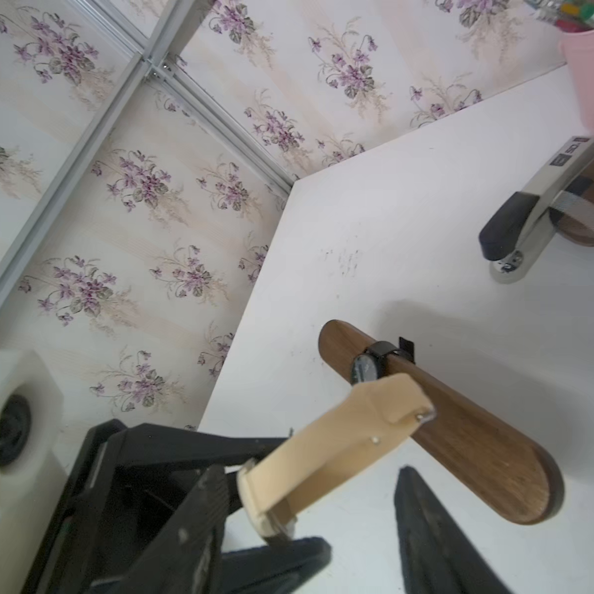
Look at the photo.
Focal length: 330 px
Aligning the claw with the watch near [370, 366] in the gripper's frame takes 2.3 inches right and 4.4 inches down.
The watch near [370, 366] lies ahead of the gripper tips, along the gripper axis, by 7.7 inches.
